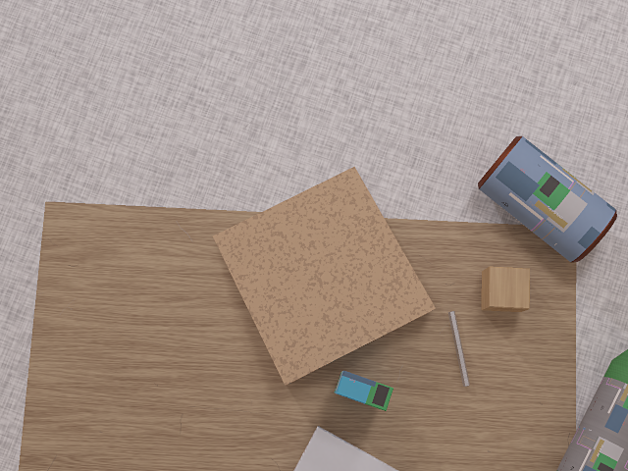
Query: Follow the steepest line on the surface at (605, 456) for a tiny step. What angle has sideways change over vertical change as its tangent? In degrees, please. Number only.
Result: 73
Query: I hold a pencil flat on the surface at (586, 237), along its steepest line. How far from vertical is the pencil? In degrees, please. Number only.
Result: 62
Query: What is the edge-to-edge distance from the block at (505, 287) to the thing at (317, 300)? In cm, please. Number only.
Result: 5.0
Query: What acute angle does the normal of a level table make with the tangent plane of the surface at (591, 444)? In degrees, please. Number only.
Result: 44
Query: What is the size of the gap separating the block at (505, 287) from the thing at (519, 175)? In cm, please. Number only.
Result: 3.2
